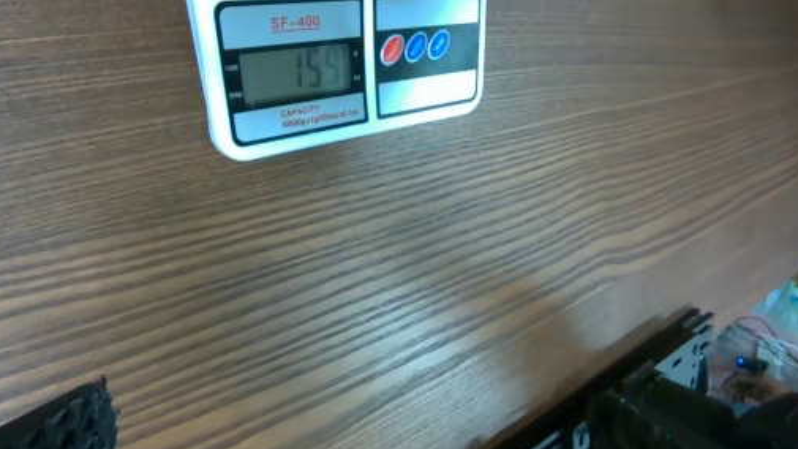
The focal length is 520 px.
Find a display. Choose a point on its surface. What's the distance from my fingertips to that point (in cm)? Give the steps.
Where the fingertips would meet: at (359, 415), depth ≈ 9.5 cm
Display: at (288, 75), depth ≈ 21.2 cm
Ahead = object depth - fingertip depth = 21.2 - 9.5 = 11.7 cm
Right of the fingertips ≈ -3.1 cm
Down from the fingertips ≈ -9.9 cm
Distance = √(ahead² + right² + down²) = √(11.7² + (-3.1)² + (-9.9)²) = 15.6 cm
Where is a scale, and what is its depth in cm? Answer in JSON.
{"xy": [340, 32], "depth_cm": 22.0}
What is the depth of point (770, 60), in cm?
51.4
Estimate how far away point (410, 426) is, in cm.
32.3
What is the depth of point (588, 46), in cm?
34.8
